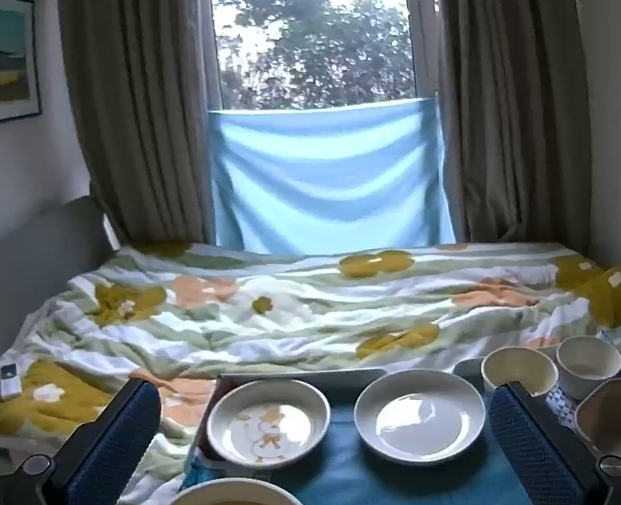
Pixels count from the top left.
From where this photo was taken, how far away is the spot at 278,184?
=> 1690 millimetres.
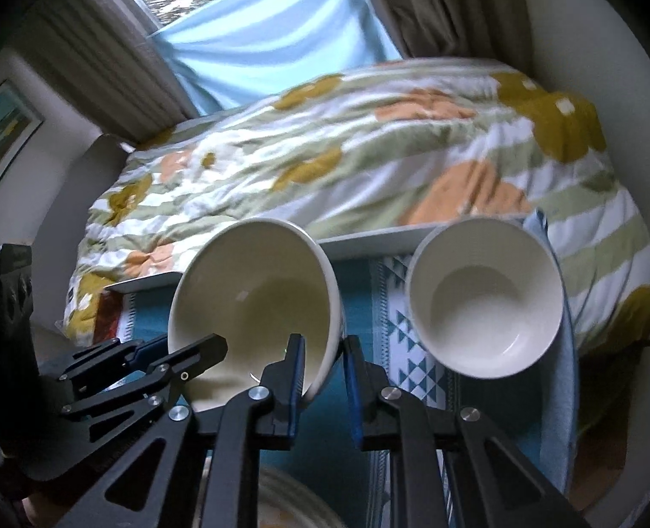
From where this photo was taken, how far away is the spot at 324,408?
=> 198 millimetres.
